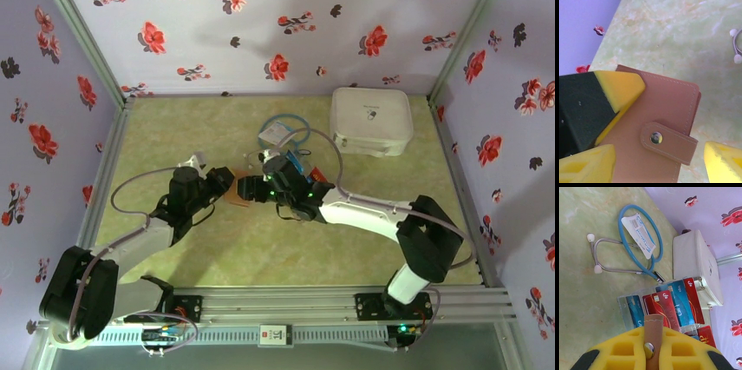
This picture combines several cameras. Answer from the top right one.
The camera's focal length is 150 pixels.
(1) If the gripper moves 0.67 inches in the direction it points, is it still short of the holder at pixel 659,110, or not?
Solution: yes
